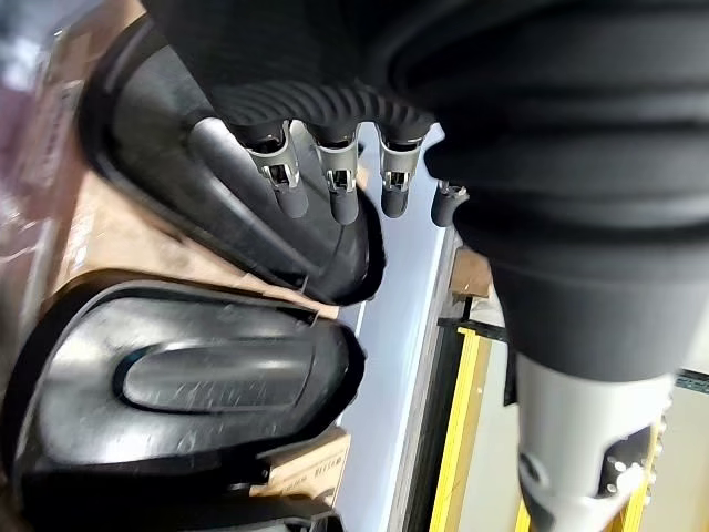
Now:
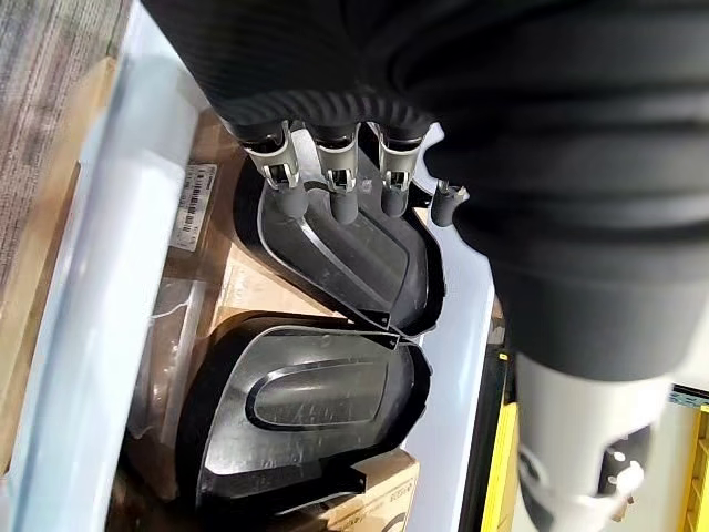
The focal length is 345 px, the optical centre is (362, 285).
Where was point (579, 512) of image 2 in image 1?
on the gripper
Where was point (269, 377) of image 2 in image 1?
[149, 350]
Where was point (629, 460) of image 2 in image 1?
on the gripper
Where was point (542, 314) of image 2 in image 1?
on the gripper
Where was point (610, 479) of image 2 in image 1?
on the gripper
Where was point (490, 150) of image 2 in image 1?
on the gripper
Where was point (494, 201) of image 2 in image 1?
on the gripper
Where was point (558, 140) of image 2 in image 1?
on the gripper
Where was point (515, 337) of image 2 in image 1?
on the gripper
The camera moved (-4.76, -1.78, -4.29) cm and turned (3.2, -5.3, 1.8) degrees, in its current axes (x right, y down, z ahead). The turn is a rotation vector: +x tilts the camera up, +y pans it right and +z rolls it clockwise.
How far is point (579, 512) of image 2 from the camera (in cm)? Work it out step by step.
In image 1: it moves with the camera, so can't triangulate
Estimated depth ≈ 6.5 cm
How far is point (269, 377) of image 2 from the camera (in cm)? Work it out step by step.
In image 1: (149, 350)
Lens distortion: small
Corrected for the turn = (149, 350) rotated by (-3.2, 5.3, -1.8) degrees = (191, 372)
Shift in x = 191 - 269 = -78 px
Pixels from centre = 191 - 362 = -171 px
Depth = (focal length · move right - pixels from centre · move ahead) / shift = (345 · (-4.76) - (-171) · (-4.29)) / (-78) = (-1642.2 - 733.59) / (-78) = -2375.79 / (-78) = 30.5 cm
